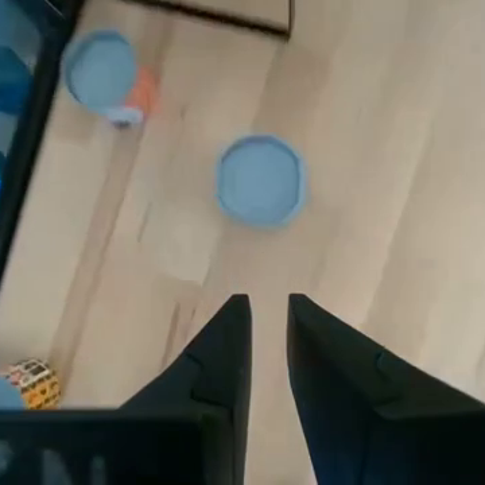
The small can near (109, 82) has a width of 56 mm.
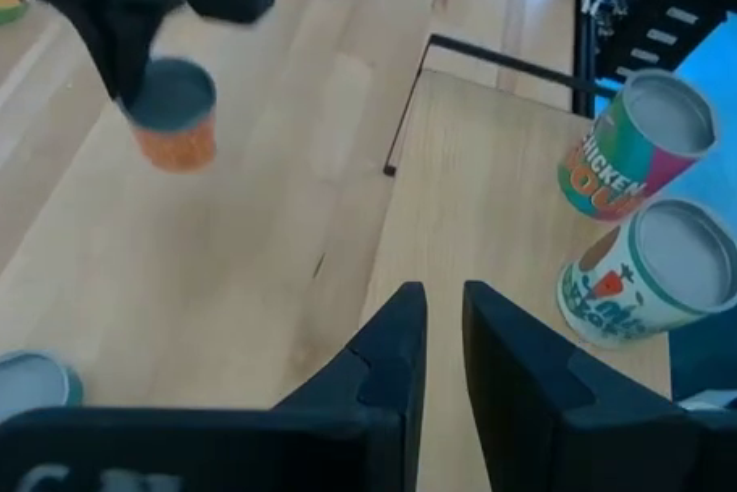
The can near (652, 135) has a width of 56 mm.
